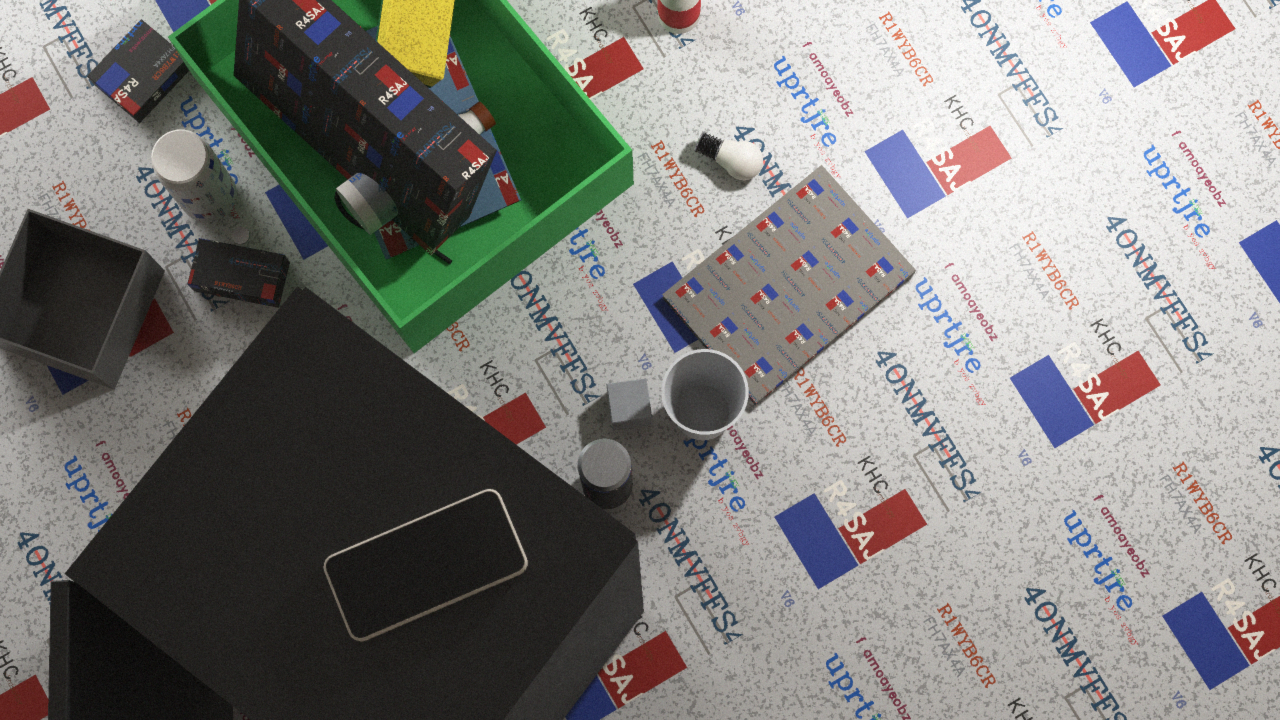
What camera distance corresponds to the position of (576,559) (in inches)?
59.43

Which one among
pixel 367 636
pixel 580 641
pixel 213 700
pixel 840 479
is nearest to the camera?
pixel 367 636

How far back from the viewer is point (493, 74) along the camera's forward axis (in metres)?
2.22

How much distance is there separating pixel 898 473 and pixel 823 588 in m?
0.14

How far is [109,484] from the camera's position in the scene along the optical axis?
83.80 inches

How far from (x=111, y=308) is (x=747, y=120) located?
715 millimetres

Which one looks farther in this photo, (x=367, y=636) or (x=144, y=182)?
(x=144, y=182)

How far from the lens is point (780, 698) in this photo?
2075 millimetres

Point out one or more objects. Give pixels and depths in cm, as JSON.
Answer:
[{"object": "box", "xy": [363, 111], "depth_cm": 196.1}, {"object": "bin", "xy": [74, 298], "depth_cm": 216.8}]

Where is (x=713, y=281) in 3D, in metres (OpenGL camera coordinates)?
(0.078, 0.084, -2.153)

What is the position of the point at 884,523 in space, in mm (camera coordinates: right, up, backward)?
(255, -171, -2112)

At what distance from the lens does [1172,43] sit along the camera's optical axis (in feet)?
7.28

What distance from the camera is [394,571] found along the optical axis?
150.1 cm

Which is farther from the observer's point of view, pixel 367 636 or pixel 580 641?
pixel 580 641

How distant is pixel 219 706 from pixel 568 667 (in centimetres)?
48.3

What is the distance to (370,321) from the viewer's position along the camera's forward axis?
2.16m

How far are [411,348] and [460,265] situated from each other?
0.11 metres

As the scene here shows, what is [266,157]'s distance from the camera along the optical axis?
207.7 centimetres
